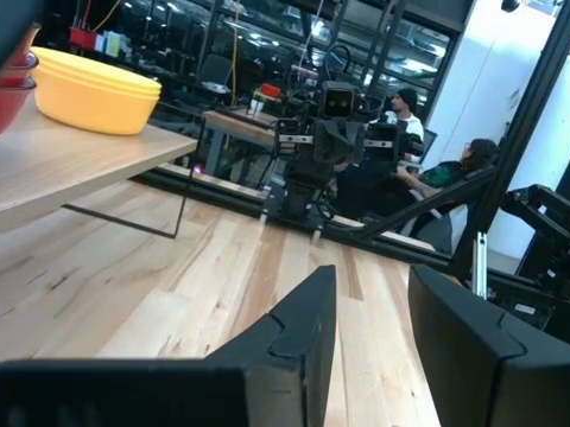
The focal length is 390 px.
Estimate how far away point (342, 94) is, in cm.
57.0
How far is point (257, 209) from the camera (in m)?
0.742
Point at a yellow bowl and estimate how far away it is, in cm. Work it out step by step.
Location: (96, 108)
Opposite edges: (85, 128), (95, 86)
Size in pixels = √((95 - 85)² + (128 - 86)²) = 43 px
Actual size ≈ 4.3 cm
Depth = focal length × actual size / size in pixels = 390 × 4.3 / 43 = 39.0 cm
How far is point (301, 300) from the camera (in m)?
0.080
